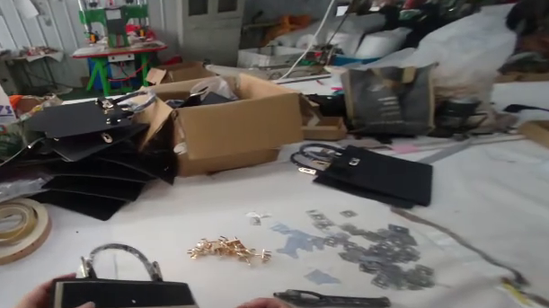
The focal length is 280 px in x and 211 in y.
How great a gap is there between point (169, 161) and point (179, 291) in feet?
1.547

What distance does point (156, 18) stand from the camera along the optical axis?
406.9cm

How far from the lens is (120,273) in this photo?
16.44 inches

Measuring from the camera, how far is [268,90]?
87.7 centimetres

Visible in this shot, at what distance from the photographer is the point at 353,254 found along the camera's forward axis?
1.980 feet

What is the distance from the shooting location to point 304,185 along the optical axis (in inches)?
31.50

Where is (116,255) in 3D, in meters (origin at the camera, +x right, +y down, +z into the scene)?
(-0.275, 0.253, 0.448)

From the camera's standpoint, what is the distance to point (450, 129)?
1252mm

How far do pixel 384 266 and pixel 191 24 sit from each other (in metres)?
4.678

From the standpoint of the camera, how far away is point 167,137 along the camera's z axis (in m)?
0.725

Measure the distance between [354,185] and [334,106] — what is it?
1.887 feet

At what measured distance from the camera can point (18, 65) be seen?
3500 mm

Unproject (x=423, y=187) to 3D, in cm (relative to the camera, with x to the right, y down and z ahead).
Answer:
(31.8, 11.5, 87.7)

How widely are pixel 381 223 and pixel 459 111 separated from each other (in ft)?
2.254

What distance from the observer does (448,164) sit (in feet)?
3.331

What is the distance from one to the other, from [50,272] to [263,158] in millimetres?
651

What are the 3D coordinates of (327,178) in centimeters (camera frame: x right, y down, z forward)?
(11.8, 8.7, 82.9)

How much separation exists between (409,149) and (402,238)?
1.626 feet
